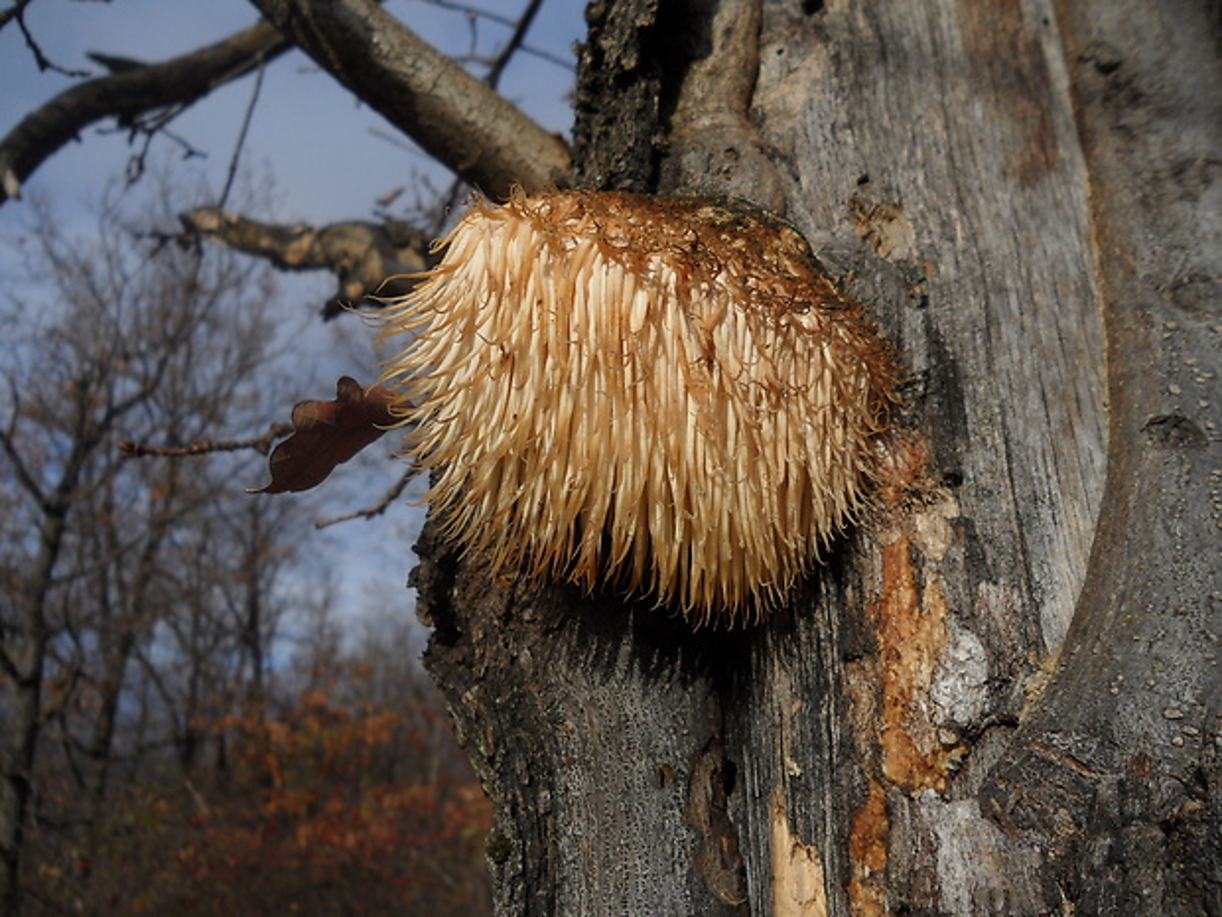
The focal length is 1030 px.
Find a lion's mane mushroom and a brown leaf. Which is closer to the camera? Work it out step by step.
Lion's mane mushroom: pixel (641, 397), depth ≈ 32.9 cm
Brown leaf: pixel (328, 436), depth ≈ 38.1 cm
Compare the depths: 32.9 < 38.1
Closer to the camera: lion's mane mushroom
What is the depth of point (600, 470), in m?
0.332
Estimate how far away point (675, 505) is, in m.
0.335
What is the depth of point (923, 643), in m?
0.330
